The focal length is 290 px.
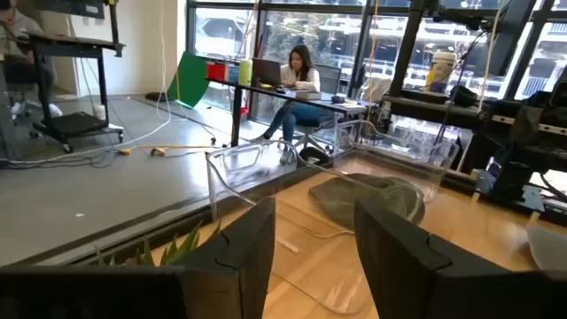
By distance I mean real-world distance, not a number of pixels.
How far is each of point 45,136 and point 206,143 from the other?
149.4 centimetres

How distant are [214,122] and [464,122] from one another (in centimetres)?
349.9

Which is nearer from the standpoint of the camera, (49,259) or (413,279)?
(413,279)

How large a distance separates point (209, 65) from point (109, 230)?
1.72m

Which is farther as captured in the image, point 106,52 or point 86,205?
point 106,52

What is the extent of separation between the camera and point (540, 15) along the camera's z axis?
2.53 m

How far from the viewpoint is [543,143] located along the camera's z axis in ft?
1.60

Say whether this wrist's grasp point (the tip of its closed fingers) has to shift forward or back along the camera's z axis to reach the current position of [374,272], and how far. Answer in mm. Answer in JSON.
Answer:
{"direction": "back", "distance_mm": 24}

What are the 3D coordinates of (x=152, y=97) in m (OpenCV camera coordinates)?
(-2.158, -1.039, 4.626)

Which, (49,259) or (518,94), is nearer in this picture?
(49,259)

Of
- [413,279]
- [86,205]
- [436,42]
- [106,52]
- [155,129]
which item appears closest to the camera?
[413,279]

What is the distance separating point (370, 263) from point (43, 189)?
99.71 inches

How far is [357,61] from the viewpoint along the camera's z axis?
11.076 feet

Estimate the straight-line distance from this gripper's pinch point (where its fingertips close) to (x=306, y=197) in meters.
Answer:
0.44

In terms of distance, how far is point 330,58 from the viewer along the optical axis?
3574 mm

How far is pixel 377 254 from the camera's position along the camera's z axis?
0.08m

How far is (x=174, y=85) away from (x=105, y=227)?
3405 mm

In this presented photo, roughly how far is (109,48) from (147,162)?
3.745 ft

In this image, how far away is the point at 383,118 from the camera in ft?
4.00

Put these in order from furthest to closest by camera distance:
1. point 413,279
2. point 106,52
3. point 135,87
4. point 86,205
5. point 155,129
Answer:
point 135,87, point 155,129, point 106,52, point 86,205, point 413,279

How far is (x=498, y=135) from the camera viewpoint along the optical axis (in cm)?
55.9

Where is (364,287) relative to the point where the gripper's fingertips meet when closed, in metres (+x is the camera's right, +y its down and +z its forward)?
(0.084, 0.132, 0.233)

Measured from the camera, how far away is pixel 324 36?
11.682 feet

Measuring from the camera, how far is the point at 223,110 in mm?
4506

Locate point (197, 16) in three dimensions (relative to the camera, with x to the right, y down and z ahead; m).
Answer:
(-1.435, -2.353, 4.604)

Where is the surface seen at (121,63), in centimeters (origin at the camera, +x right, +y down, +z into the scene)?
(-238.0, -143.0, 412.2)

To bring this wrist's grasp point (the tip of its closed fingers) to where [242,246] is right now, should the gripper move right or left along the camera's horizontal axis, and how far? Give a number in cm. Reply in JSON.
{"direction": "left", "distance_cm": 2.0}
